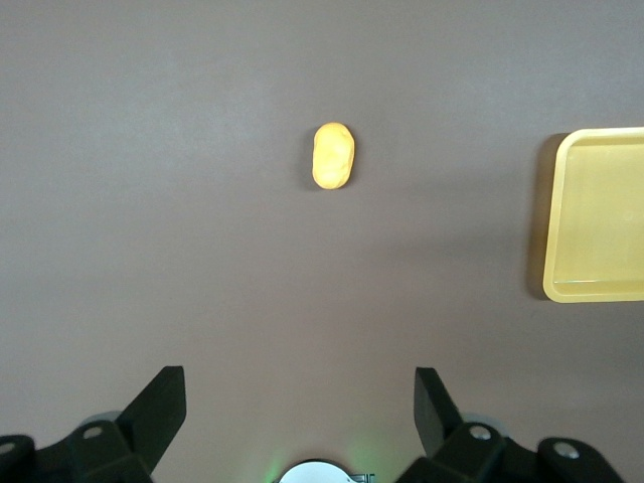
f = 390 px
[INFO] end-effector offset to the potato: Right: 21 millimeters, then up: 152 millimeters, then forward: 390 millimeters.
